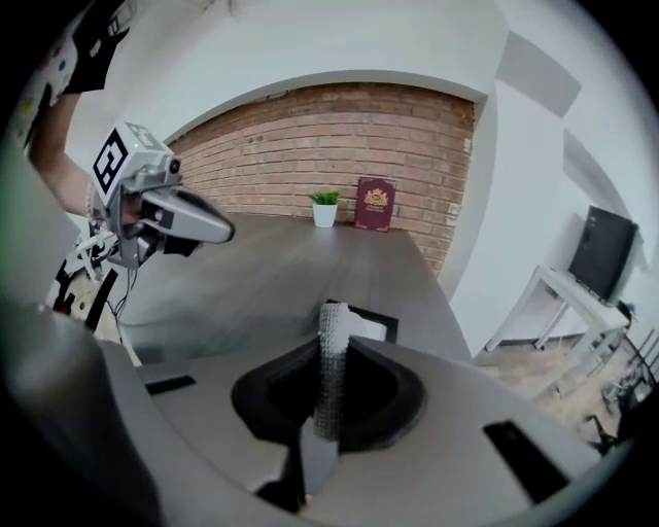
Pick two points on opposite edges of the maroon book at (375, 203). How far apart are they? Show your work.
Actual size ~ 15.2 cm
Endpoints: (356, 201), (392, 206)
Size in the image = sqrt((392 - 356)**2 + (206 - 201)**2) = 36 px
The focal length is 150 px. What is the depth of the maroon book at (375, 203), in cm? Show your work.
Depth = focal length * actual size / size in the image = 150 * 15.2 / 36 = 63.3 cm
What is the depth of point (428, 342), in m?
0.18
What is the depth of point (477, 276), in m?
0.52
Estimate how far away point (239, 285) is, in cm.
27.8
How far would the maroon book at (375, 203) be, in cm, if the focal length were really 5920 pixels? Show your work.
Depth = focal length * actual size / size in the image = 5920 * 15.2 / 36 = 2499.6 cm
